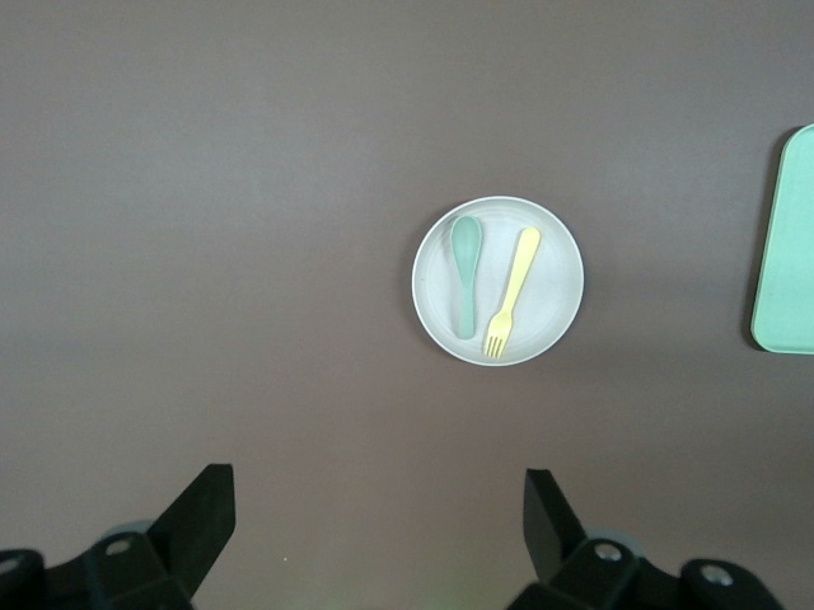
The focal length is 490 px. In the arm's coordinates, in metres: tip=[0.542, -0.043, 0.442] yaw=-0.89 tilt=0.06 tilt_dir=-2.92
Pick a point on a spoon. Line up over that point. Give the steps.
Spoon: pixel (467, 273)
Where the gripper would land: (412, 310)
Error right in the image ≈ 0.066 m
Error up in the image ≈ 0.045 m
Image right, in the arm's axes = (cos(yaw), sin(yaw)) = (cos(-0.89), sin(-0.89)) = (0.629, -0.777)
Image up, in the arm's axes = (-sin(yaw), cos(yaw)) = (0.777, 0.629)
Move = error right × image right + error up × image up = 0.066 × (0.629, -0.777) + 0.045 × (0.777, 0.629) = (0.076, -0.023) m
New position = tip + move = (0.542, -0.043) + (0.076, -0.023) = (0.618, -0.066) m
Length of the move = √(0.076² + (-0.023)²) = 0.079 m
Lined up before moving (within 0.02 m)? 0.079 ≥ 0.02, so no
